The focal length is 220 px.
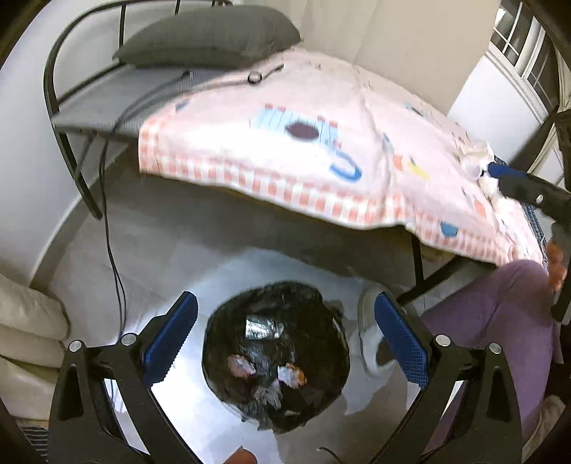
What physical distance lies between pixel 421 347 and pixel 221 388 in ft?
1.02

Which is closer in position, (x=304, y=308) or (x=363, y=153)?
(x=363, y=153)

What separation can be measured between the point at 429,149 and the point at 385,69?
2.417ft

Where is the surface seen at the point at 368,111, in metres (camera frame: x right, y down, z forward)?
(0.177, -0.256, 0.390)

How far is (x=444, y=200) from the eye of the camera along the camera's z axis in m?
0.26

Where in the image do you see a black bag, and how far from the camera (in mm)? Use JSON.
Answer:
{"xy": [275, 361], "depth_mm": 401}

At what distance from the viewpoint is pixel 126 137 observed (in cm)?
22.0

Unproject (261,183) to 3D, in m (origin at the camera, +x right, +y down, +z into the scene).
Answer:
(-0.026, -0.055, 0.240)

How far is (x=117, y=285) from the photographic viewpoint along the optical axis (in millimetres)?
431

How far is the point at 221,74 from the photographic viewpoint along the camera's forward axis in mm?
350

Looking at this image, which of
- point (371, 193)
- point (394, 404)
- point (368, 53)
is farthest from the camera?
point (368, 53)

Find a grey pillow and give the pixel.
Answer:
(210,36)

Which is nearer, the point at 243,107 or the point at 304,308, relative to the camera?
the point at 243,107

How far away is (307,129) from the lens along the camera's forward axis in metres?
0.27

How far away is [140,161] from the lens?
23.4 cm

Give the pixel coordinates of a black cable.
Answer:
[107,229]

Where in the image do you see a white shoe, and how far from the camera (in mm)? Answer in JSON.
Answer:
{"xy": [370, 343], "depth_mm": 464}

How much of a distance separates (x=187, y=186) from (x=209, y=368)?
55.0cm

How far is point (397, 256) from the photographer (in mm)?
689

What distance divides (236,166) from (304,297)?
0.740 feet

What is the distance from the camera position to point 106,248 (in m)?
0.47
